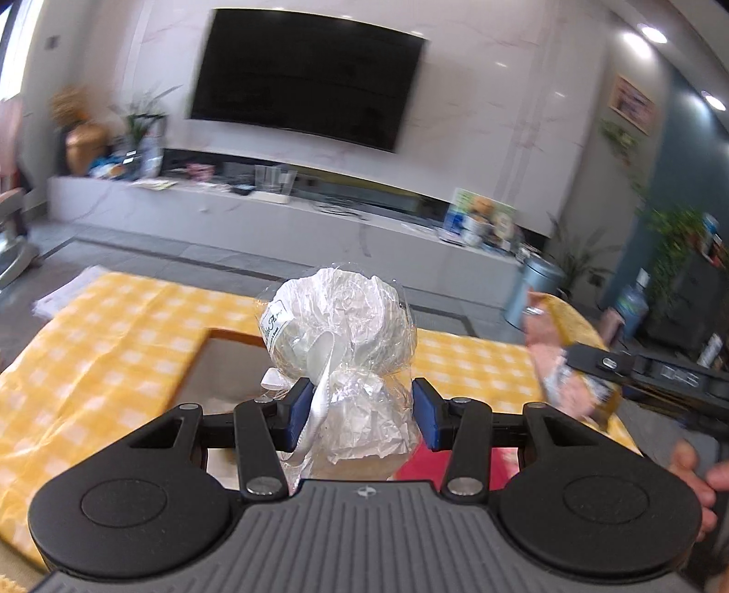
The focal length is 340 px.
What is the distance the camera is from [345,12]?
139.0 cm

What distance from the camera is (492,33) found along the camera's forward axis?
56.55 inches

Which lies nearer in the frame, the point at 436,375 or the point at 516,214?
the point at 436,375

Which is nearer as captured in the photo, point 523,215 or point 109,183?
point 109,183

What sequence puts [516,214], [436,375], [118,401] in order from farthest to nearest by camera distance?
[516,214], [436,375], [118,401]

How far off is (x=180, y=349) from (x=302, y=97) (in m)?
1.545

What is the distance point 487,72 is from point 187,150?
180.0 cm

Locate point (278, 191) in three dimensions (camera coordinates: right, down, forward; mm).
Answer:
(-476, -583, 1811)

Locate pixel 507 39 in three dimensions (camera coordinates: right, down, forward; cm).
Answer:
(82.7, -149.9, 145.0)

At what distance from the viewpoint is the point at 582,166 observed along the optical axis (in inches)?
71.27

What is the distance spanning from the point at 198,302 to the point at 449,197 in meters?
1.662

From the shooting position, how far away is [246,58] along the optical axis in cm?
141.4

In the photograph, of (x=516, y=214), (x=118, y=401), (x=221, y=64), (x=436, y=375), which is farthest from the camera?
(x=516, y=214)

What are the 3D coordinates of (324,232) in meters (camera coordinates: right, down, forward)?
(-0.204, -0.329, 1.736)

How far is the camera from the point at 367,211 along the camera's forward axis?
1.915 meters

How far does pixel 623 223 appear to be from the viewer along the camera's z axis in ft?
6.497

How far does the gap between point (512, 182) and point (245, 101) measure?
5.251ft

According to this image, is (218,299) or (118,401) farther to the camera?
(218,299)

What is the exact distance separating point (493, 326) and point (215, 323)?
1.546 meters

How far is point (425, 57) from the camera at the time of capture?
5.019 ft

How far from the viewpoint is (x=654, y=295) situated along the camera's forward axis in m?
2.054

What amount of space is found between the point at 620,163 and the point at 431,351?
226.6 cm

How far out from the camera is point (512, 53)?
149.1cm
